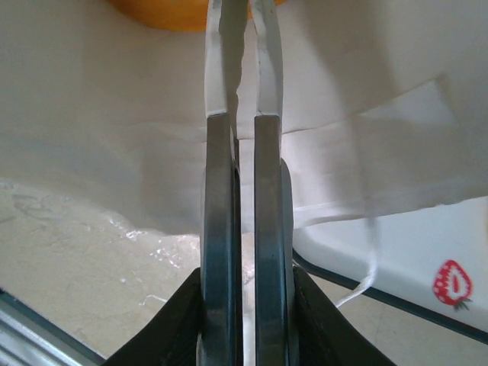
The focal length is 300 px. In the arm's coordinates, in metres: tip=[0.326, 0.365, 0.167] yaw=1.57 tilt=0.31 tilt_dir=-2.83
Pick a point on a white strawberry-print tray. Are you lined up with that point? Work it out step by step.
White strawberry-print tray: pixel (412, 260)
Spot straight below the gripper: (267, 184)
Gap right in the image ~ 0.118 m
Gap up in the image ~ -0.063 m
Image right, in the arm's axes = (cos(yaw), sin(yaw)) = (cos(1.57), sin(1.57)) = (0.001, 1.000)
Image up, in the arm's axes = (-sin(yaw), cos(yaw)) = (-1.000, 0.001)
Move = gap right * image right + gap up * image up = 0.118 * (0.001, 1.000) + (-0.063) * (-1.000, 0.001) = (0.063, 0.118) m
Target = tip + move = (0.326, 0.365) + (0.063, 0.118) = (0.389, 0.483) m
Length of the move = sqrt(0.063**2 + 0.118**2) = 0.134 m
Lined up (within 0.02 m)? 0.134 >= 0.02, so no
